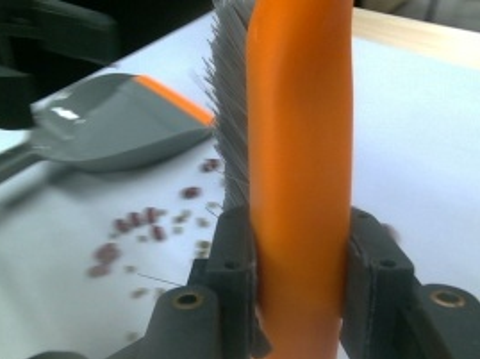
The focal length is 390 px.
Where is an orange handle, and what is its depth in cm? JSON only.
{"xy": [298, 31], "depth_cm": 7.1}
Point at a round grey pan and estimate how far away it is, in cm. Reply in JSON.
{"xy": [109, 127], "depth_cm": 40.1}
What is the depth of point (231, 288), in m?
0.074
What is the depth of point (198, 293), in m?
0.071
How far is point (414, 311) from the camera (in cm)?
6.8
